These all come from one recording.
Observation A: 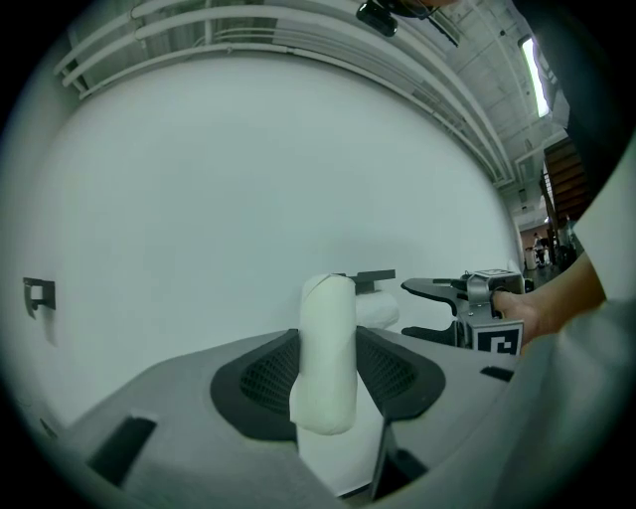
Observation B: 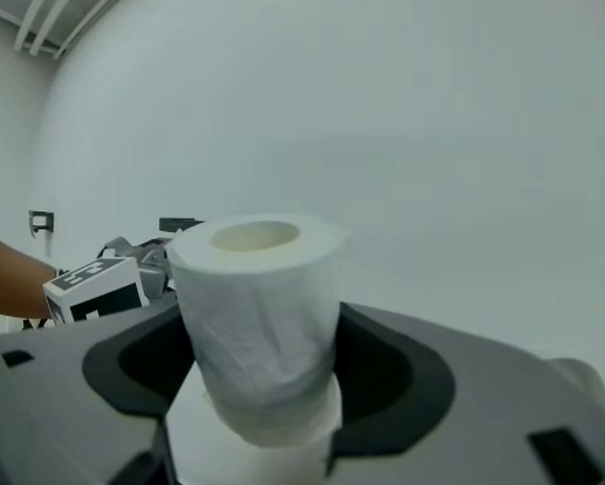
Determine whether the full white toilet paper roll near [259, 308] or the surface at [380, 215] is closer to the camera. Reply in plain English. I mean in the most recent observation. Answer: The full white toilet paper roll near [259, 308] is in front.
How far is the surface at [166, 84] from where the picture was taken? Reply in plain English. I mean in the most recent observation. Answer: Approximately 36.4 cm.
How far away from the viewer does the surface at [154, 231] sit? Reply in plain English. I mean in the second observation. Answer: That's 39.4 cm.
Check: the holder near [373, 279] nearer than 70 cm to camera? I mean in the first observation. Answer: Yes
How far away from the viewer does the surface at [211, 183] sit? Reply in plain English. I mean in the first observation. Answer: The depth is 31.0 cm.
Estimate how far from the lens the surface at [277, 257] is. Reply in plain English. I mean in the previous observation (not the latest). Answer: 33.6 cm, roughly.
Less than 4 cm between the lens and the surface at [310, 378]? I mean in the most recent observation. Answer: No
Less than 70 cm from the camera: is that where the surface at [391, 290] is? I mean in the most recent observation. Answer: Yes
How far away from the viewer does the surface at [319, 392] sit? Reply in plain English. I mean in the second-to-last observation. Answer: I'd say 7.3 cm.
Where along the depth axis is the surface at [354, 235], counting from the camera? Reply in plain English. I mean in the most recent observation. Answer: Roughly 31.0 cm from the viewpoint.
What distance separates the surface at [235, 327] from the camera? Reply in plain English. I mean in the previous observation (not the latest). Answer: Looks like 27.5 cm.
